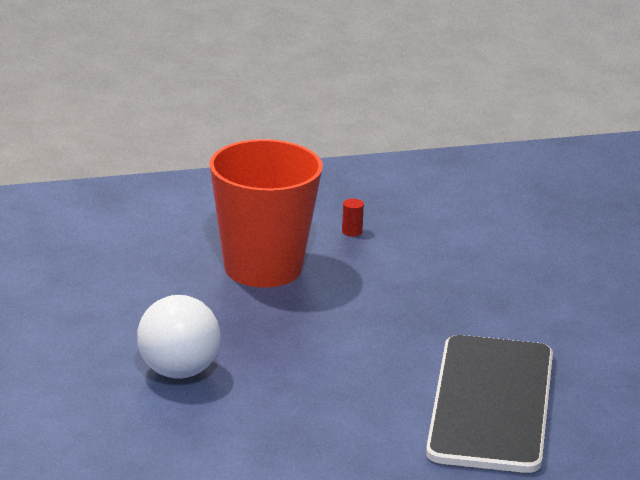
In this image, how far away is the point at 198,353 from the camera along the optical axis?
1.576 m

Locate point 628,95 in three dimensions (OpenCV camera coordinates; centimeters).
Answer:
(52.1, -24.4, 395.9)

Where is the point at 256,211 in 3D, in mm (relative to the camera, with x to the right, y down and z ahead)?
(-45, -20, 1678)

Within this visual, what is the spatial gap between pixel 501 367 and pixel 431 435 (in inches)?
4.01

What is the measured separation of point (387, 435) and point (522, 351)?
13.9 cm

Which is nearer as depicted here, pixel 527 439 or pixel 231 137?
pixel 527 439

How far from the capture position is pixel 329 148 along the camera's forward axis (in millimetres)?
3740

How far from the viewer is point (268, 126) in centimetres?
380.3

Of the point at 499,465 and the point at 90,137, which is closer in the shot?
the point at 499,465

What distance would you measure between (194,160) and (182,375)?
2.113 metres

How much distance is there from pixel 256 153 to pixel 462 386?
0.262m

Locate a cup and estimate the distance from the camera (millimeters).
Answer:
(264, 208), 1676 millimeters

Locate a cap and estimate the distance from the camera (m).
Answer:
(352,217), 1.784 m

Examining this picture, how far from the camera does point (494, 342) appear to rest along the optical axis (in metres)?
1.645

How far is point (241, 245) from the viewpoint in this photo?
5.580 ft

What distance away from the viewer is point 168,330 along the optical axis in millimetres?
1570

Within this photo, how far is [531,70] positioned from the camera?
4035 millimetres

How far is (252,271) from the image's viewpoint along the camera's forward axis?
5.614 feet

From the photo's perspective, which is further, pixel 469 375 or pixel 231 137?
pixel 231 137
